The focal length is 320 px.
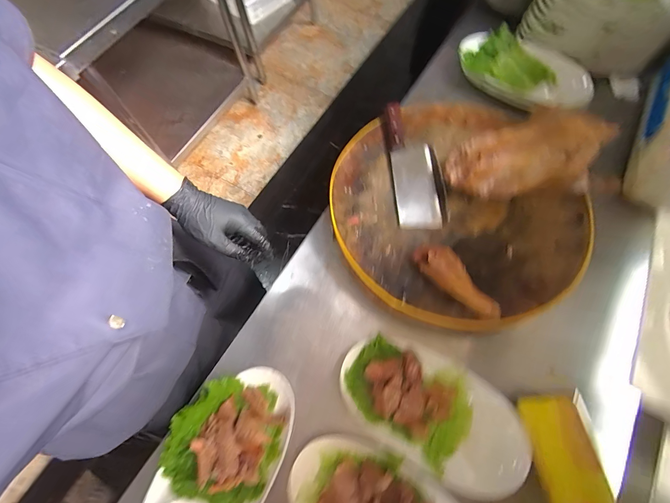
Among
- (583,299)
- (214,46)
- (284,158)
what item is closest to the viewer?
(583,299)

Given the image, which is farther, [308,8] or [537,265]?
[308,8]

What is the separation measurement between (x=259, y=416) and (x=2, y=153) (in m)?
0.465

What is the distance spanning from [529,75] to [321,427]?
87.2 centimetres

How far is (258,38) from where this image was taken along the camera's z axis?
182.5cm

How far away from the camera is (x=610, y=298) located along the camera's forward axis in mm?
585

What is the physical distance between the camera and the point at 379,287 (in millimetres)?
551

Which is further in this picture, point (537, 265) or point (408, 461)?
point (537, 265)

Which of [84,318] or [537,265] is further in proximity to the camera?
[537,265]

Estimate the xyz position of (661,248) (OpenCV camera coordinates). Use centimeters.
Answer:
(37.8, -0.3, 37.0)

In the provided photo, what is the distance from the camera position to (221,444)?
480mm

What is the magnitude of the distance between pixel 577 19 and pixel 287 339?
877mm

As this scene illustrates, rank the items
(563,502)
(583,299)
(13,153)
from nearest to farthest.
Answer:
(13,153) < (563,502) < (583,299)

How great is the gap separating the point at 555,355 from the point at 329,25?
2.210m

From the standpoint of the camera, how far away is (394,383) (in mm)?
521

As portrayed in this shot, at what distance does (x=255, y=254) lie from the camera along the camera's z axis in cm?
52.7

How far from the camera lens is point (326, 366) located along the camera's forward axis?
1.865ft

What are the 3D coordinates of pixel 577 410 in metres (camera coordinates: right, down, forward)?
(0.346, 0.228, 0.455)

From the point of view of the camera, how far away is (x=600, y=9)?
24.69 inches

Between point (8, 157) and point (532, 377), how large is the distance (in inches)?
32.93

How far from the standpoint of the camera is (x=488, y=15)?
97.2 centimetres

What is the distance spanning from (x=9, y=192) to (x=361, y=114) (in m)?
1.549

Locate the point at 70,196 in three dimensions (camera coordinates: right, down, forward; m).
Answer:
(-0.231, -0.048, 0.279)
